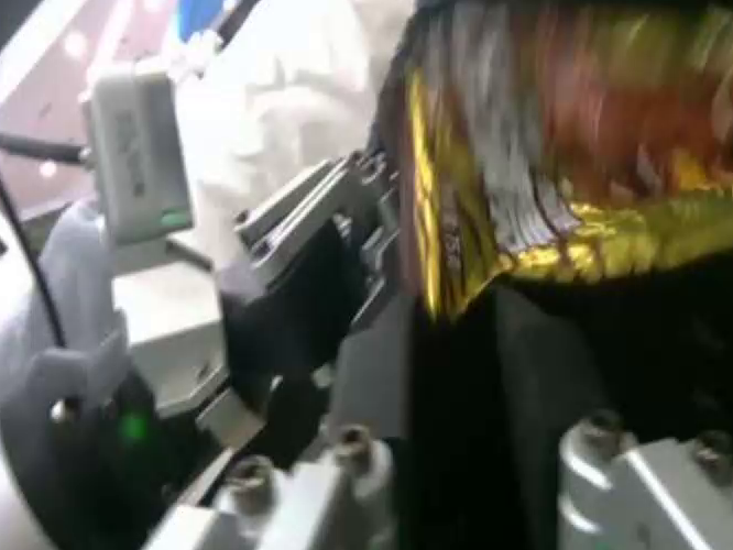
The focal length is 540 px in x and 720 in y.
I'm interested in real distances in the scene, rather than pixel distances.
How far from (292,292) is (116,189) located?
0.061 m

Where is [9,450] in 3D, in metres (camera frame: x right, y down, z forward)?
(-0.114, 0.042, 0.184)

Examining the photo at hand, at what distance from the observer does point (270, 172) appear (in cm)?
67.8

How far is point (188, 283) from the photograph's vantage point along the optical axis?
0.191 metres

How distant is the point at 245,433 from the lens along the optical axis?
193 mm

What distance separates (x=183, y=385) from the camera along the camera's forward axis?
0.612 ft

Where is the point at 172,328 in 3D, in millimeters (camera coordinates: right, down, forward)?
(-63, 13, 183)

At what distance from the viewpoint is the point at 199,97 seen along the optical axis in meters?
0.695

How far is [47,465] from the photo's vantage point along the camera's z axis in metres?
0.180

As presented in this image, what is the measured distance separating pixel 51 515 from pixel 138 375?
0.040 metres

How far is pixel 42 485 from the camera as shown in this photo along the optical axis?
7.04 inches

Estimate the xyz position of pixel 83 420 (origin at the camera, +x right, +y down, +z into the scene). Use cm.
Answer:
(-9.1, 3.5, 18.3)

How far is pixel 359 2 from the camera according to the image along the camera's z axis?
66.4 centimetres

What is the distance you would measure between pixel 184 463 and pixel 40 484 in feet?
0.138

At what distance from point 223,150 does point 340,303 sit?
0.513m

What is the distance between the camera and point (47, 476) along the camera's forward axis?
179 millimetres

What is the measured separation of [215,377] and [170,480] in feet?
0.098
